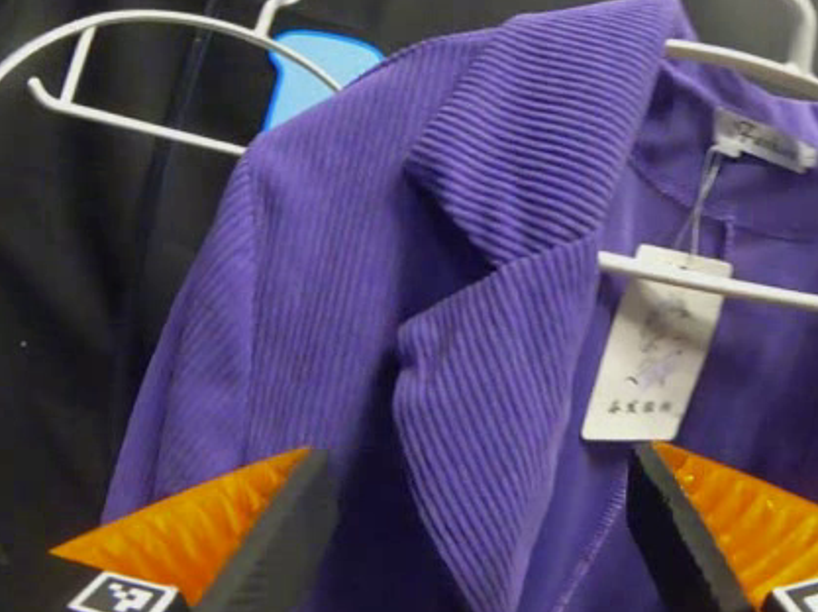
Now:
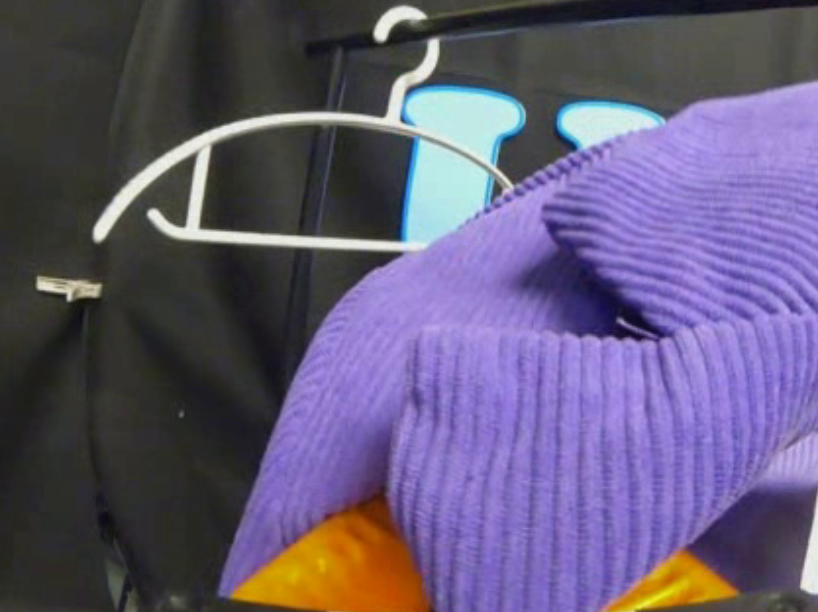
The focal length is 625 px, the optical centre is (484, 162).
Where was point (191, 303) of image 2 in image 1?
[44, 229]
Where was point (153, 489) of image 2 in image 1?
out of view
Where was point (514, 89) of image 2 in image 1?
[377, 39]
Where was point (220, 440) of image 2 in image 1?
[59, 369]
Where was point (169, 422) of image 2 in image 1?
[11, 350]
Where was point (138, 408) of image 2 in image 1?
out of view
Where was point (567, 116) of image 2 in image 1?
hidden
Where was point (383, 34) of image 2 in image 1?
out of view
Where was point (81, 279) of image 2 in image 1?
out of view
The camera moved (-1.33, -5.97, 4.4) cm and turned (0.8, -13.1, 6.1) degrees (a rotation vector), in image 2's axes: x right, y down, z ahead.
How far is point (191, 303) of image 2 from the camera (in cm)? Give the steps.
Match in image 1: (44, 229)
Lens distortion: too large to triangulate
Depth: about 87.3 cm
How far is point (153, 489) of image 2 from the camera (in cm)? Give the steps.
Match in image 1: out of view, so can't triangulate
Depth: about 83.6 cm
